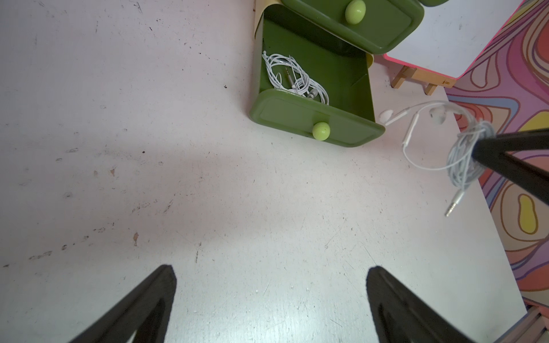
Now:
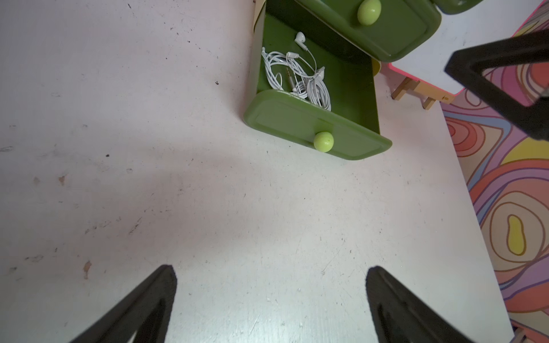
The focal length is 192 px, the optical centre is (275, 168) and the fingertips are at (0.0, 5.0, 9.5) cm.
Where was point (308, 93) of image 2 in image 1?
[306, 88]
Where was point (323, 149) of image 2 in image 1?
[320, 137]
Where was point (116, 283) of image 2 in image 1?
[157, 250]
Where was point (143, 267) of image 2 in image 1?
[177, 238]
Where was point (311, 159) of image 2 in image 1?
[312, 148]
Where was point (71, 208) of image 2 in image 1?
[120, 193]
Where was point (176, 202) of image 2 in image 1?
[198, 187]
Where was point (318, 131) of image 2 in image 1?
[315, 122]
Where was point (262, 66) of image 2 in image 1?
[264, 68]
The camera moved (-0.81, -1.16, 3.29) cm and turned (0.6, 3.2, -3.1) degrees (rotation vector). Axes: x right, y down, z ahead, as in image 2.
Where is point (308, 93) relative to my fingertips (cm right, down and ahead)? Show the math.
Same point in image 1: (306, 88)
Lens distortion: small
With the camera's turn undone = (306, 88) rotated by (-0.6, -3.2, 3.1) degrees = (299, 92)
Parallax in x = 299 - 308 = -9 px, too small to triangulate
Estimated depth ~ 26.5 cm
Right of the camera ~ 4.5 cm
Down from the camera ~ -9.7 cm
From the fingertips = (right, down, depth) - fingertips = (4.5, -9.7, 26.5) - (0.0, 5.0, 9.5) = (4.5, -14.7, 17.0) cm
Between the fingers? no
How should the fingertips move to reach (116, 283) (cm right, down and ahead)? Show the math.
Same point in image 1: (157, 250)
Lens distortion: small
With the camera's turn undone = (157, 250) rotated by (-0.6, -3.2, 3.1) degrees = (137, 248)
Parallax in y = 248 - 283 = -35 px
Pixels from centre = 248 - 168 = 80 px
Depth = (focal length * move down - pixels from centre * move ahead) / parallax = (192 * (-1.16) - 80 * 3.29) / (-35) = (-222.72 - 263.2) / (-35) = -485.92 / (-35) = 13.9 cm
Right of the camera ~ -11.6 cm
Down from the camera ~ 7.8 cm
From the fingertips = (right, down, depth) - fingertips = (-11.6, 7.8, 13.9) - (0.0, 5.0, 9.5) = (-11.6, 2.8, 4.4) cm
Between the fingers? no
